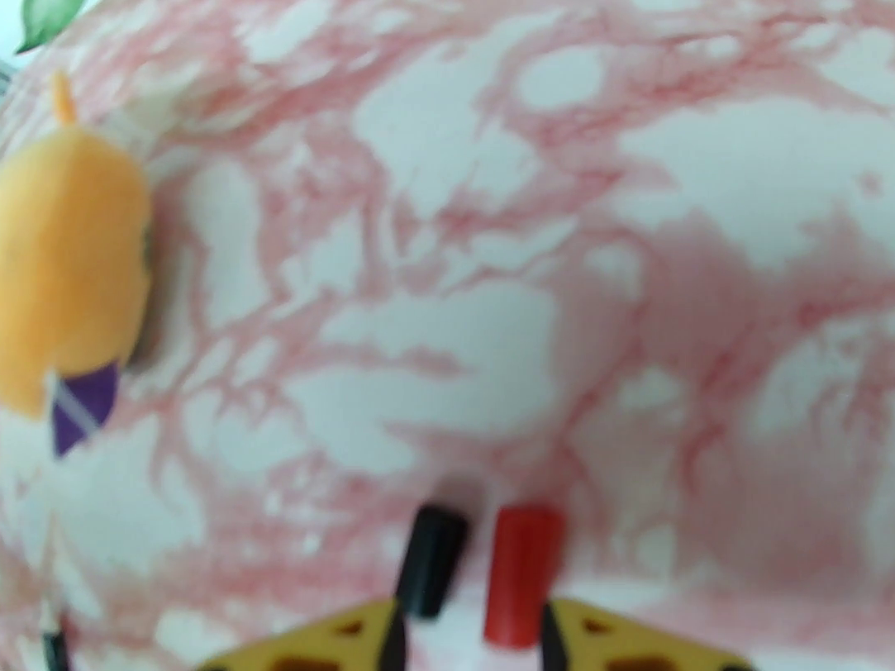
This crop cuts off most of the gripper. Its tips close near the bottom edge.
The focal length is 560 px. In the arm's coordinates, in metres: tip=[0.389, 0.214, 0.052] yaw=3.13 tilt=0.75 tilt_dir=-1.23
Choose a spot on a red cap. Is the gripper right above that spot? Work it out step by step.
Red cap: at (530, 535)
Where the gripper would land: (534, 588)
Offset right in the image ≈ -0.001 m
Offset up in the image ≈ 0.014 m
Image right, in the arm's axes = (cos(yaw), sin(yaw)) = (cos(3.13), sin(3.13)) = (-1.000, 0.012)
Image up, in the arm's axes = (-sin(yaw), cos(yaw)) = (-0.012, -1.000)
Move = offset right · image right + offset up · image up = -0.001 · (-1.000, 0.012) + 0.014 · (-0.012, -1.000) = (0.001, -0.014) m
New position = tip + move = (0.389, 0.214) + (0.001, -0.014) = (0.390, 0.200) m
Distance to move = √(0.001² + (-0.014)²) = 0.014 m
Lined up (within 0.02 m)? 0.014 < 0.02, so yes
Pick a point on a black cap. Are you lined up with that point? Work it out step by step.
Black cap: at (438, 533)
Where the gripper would land: (534, 588)
Offset right in the image ≈ -0.025 m
Offset up in the image ≈ 0.014 m
Image right, in the arm's axes = (cos(yaw), sin(yaw)) = (cos(3.13), sin(3.13)) = (-1.000, 0.012)
Image up, in the arm's axes = (-sin(yaw), cos(yaw)) = (-0.012, -1.000)
Move = offset right · image right + offset up · image up = -0.025 · (-1.000, 0.012) + 0.014 · (-0.012, -1.000) = (0.025, -0.014) m
New position = tip + move = (0.389, 0.214) + (0.025, -0.014) = (0.414, 0.200) m
Distance to move = √(0.025² + (-0.014)²) = 0.029 m
Lined up (within 0.02 m)? 0.029 ≥ 0.02, so no
